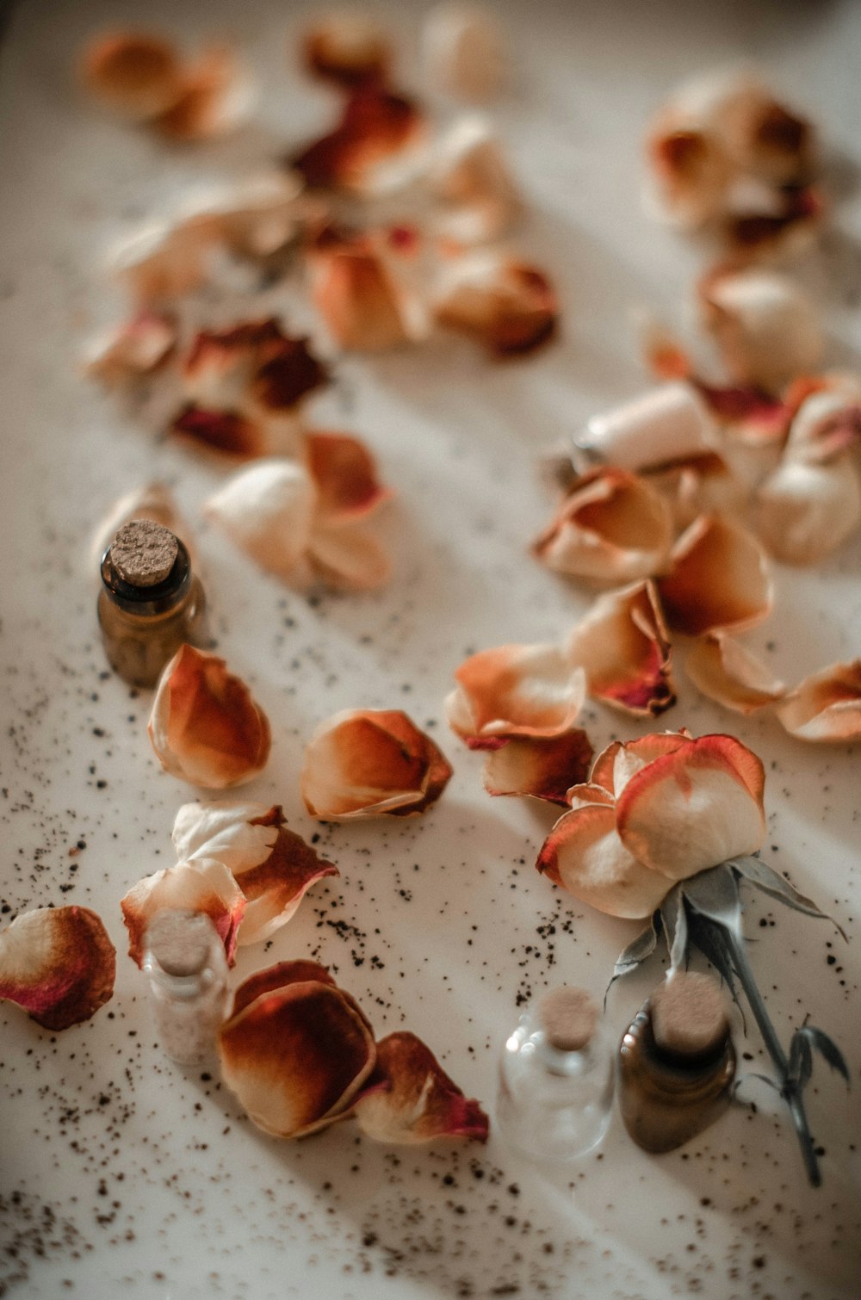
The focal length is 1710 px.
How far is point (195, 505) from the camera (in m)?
0.401
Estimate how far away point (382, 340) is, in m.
0.428
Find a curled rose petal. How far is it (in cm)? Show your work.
Location: (295, 1049)
Opposite edges: (290, 962), (300, 1136)
Apparent size = sqrt((300 - 290)^2 + (1136 - 962)^2) = 174 px
True size: about 3.2 cm
Depth = focal length * true size / apparent size = 1710 * 3.2 / 174 = 31.4 cm
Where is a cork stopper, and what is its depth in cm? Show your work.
Location: (688, 1014)
Opposite edges: (684, 971), (692, 1055)
Apparent size = sqrt((692 - 684)^2 + (1055 - 971)^2) = 84 px
True size: about 1.5 cm
Depth = focal length * true size / apparent size = 1710 * 1.5 / 84 = 30.5 cm
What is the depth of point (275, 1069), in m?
0.310
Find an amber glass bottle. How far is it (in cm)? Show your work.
Location: (677, 1063)
Opposite edges: (656, 1151), (696, 974)
Apparent size = sqrt((696 - 656)^2 + (1151 - 974)^2) = 181 px
True size: about 3.2 cm
Depth = focal length * true size / apparent size = 1710 * 3.2 / 181 = 30.2 cm
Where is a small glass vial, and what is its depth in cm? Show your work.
Location: (557, 1080)
Opposite edges: (545, 1164), (568, 988)
Apparent size = sqrt((568 - 545)^2 + (1164 - 988)^2) = 177 px
True size: about 3.2 cm
Depth = focal length * true size / apparent size = 1710 * 3.2 / 177 = 30.9 cm
